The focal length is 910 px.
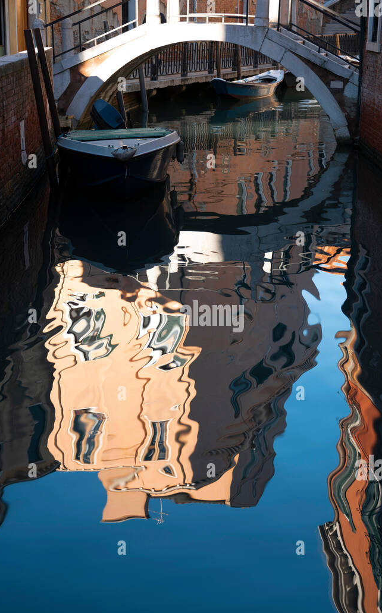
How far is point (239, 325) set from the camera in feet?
20.3

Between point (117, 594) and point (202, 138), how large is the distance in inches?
583

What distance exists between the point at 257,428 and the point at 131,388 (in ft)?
2.74

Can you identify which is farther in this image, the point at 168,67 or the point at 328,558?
the point at 168,67

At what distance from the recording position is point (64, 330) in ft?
20.0

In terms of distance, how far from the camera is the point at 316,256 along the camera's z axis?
835 centimetres

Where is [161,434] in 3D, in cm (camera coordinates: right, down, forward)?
(-15, 63, 446)

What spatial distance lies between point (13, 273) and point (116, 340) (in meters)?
2.01

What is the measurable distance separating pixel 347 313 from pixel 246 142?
10.8 meters

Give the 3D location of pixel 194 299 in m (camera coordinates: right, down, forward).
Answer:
(0.03, -0.05, 6.85)

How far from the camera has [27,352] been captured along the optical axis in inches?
223

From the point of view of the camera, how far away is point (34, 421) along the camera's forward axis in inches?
183

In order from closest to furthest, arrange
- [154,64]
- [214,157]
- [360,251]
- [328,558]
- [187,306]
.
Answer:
[328,558], [187,306], [360,251], [214,157], [154,64]

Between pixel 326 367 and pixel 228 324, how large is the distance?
3.30 feet

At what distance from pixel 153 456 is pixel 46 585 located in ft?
3.50

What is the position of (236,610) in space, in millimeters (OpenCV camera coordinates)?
(158, 1058, 3108)

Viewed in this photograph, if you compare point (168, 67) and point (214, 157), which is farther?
point (168, 67)

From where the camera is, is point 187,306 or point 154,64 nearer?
point 187,306

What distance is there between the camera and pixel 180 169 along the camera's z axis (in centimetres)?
1367

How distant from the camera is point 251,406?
4.80 m

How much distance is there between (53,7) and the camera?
18330 mm

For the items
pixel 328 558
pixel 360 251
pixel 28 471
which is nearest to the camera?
pixel 328 558

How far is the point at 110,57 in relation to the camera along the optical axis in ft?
50.6
